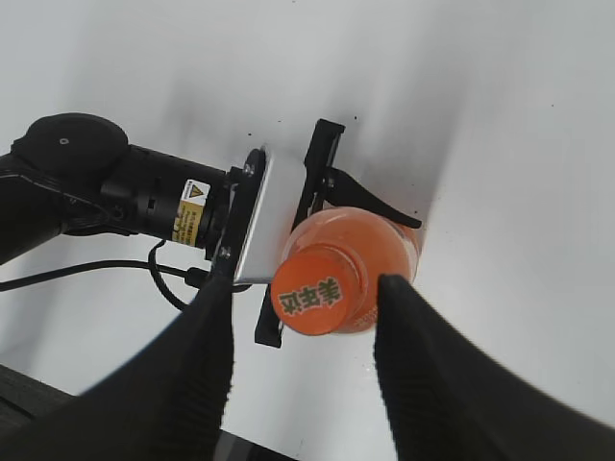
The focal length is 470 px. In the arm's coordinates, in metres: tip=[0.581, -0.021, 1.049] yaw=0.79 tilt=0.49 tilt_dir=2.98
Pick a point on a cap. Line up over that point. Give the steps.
Cap: pixel (321, 291)
Where the gripper would land: (332, 289)
Gap right in the image ≈ -0.004 m
Gap up in the image ≈ -0.001 m
Image right, in the arm's axes = (cos(yaw), sin(yaw)) = (cos(0.79), sin(0.79)) = (0.704, 0.710)
Image up, in the arm's axes = (-sin(yaw), cos(yaw)) = (-0.710, 0.704)
Move = gap right × image right + gap up × image up = -0.004 × (0.704, 0.710) + (-0.001) × (-0.710, 0.704) = (-0.002, -0.004) m
New position = tip + move = (0.581, -0.021) + (-0.002, -0.004) = (0.579, -0.025) m
Length of the move = √((-0.002)² + (-0.004)²) = 0.004 m
Lined up to begin with (within 0.02 m)? 0.004 < 0.02, so yes
